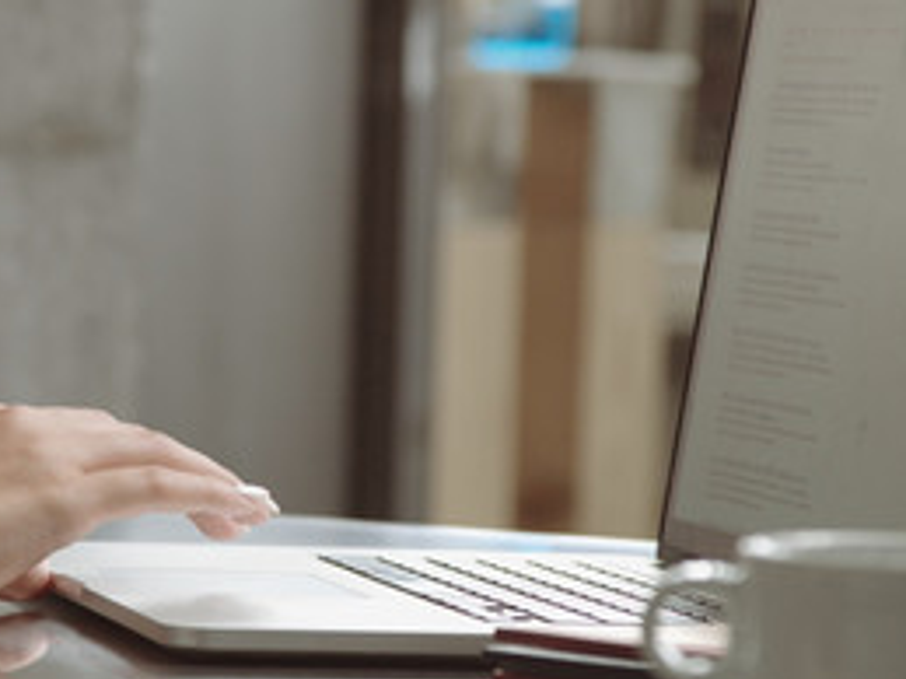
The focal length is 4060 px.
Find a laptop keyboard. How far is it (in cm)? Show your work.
Pixel: (526, 586)
Edge pixels: (323, 558), (715, 607)
Size in the image = sqrt((715 - 323)^2 + (607 - 558)^2) = 395 px
Real size: about 13.5 cm
Distance = focal length * real size / size in the image = 4060 * 13.5 / 395 = 138.8 cm
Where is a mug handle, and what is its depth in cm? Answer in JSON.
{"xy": [669, 652], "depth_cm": 99.7}
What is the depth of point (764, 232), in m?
1.47
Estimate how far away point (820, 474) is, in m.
1.42
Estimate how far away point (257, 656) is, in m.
1.26
